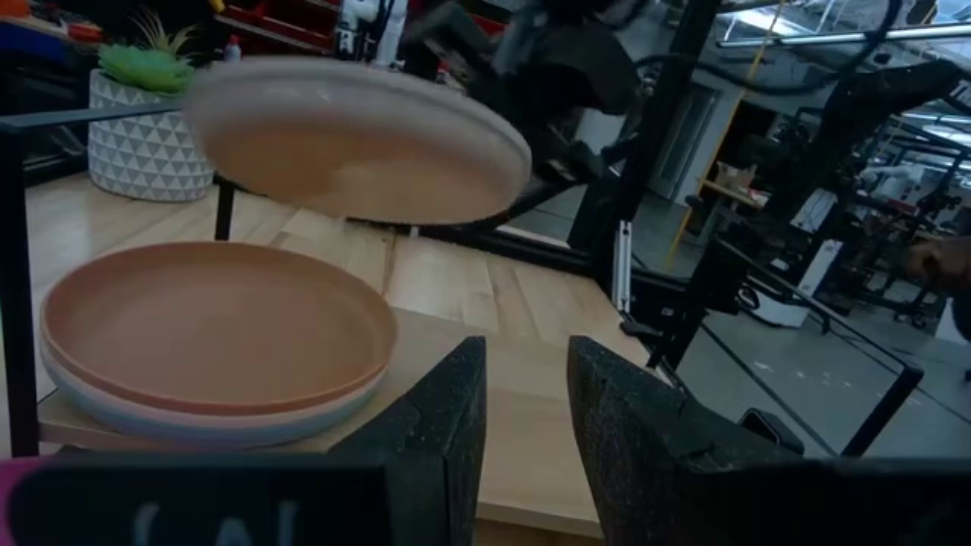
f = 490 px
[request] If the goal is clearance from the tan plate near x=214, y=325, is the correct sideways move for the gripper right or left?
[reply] right
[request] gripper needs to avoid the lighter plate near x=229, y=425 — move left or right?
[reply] right
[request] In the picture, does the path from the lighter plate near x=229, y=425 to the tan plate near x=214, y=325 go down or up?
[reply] up
